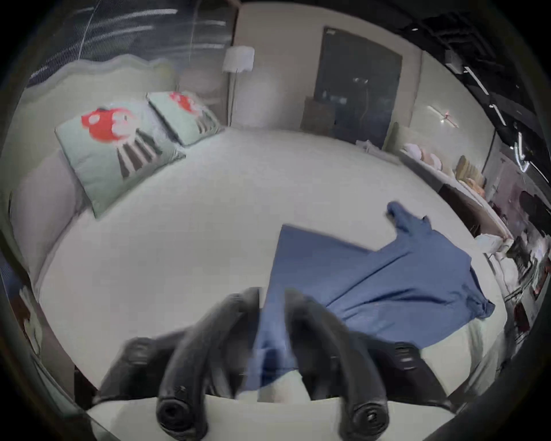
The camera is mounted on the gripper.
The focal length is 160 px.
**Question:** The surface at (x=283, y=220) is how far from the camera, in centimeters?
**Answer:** 32.9 cm

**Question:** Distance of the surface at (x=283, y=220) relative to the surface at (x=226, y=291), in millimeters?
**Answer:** 179 mm

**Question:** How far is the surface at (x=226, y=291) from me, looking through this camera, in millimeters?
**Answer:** 204 mm

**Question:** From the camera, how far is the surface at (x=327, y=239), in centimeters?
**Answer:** 29.5 cm

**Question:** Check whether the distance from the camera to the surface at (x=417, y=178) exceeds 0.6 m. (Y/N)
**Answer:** Y

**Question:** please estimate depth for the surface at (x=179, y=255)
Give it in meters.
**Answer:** 0.236 m

